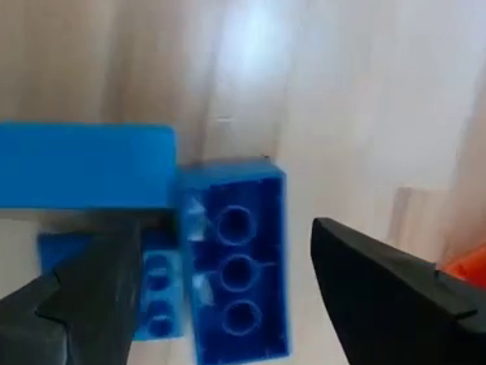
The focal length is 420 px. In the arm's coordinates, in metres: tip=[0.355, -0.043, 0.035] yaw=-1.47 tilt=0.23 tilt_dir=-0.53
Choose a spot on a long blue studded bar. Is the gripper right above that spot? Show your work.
Long blue studded bar: pixel (42, 164)
Where the gripper would land: (221, 216)
Error right in the picture: about -0.052 m
Error up in the picture: about 0.015 m
Picture right, in the arm's axes = (cos(yaw), sin(yaw)) = (cos(-1.47), sin(-1.47)) = (0.101, -0.995)
Picture up, in the arm's axes = (-sin(yaw), cos(yaw)) = (0.995, 0.101)
Move = error right * picture right + error up * picture up = -0.052 * (0.101, -0.995) + 0.015 * (0.995, 0.101) = (0.010, 0.053) m
New position = tip + move = (0.355, -0.043) + (0.010, 0.053) = (0.365, 0.010) m
Length of the move = sqrt(0.010^2 + 0.053^2) = 0.054 m
Lined up (within 0.02 m)? 0.054 >= 0.02, so no
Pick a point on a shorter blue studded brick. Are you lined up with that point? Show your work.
Shorter blue studded brick: pixel (229, 264)
Where the gripper would land: (221, 216)
Error right in the picture: about 0.002 m
Error up in the picture: about -0.016 m
Picture right, in the arm's axes = (cos(yaw), sin(yaw)) = (cos(-1.47), sin(-1.47)) = (0.101, -0.995)
Picture up, in the arm's axes = (-sin(yaw), cos(yaw)) = (0.995, 0.101)
Move = error right * picture right + error up * picture up = 0.002 * (0.101, -0.995) + (-0.016) * (0.995, 0.101) = (-0.016, -0.004) m
New position = tip + move = (0.355, -0.043) + (-0.016, -0.004) = (0.339, -0.047) m
Length of the move = sqrt((-0.016)^2 + (-0.004)^2) = 0.016 m
Lined up (within 0.02 m)? 0.016 < 0.02, so yes
